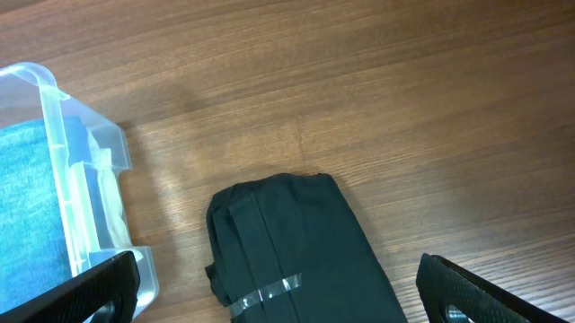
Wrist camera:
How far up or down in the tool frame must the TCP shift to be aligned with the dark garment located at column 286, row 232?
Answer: Down: 131 millimeters.
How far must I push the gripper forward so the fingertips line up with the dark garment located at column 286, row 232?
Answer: 182 millimeters.
